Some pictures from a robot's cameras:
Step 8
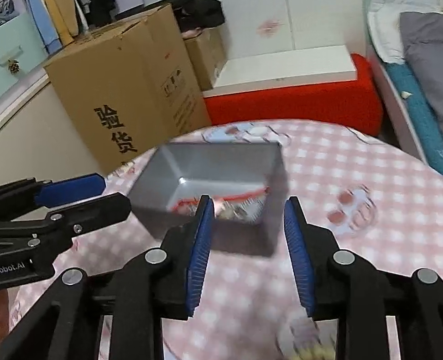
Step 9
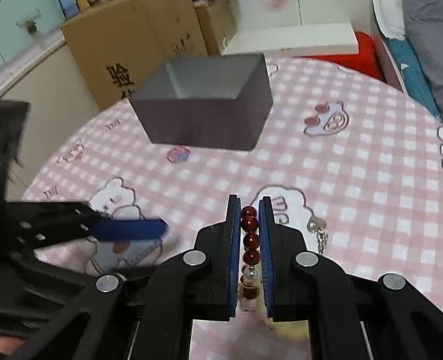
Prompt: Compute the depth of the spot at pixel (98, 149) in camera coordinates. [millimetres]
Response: 375 millimeters.

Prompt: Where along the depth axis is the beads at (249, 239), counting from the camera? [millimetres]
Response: 123 millimeters.

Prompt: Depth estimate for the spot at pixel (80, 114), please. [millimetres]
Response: 1077 millimeters.

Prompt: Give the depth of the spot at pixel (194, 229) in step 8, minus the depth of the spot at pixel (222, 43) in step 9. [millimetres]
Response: -1140 millimeters.

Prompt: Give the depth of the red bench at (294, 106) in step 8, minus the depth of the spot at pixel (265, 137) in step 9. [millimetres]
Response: 835 millimeters.

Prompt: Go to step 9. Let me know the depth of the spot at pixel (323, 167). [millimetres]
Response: 253 millimeters.

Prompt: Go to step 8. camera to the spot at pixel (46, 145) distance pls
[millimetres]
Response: 925 millimeters.

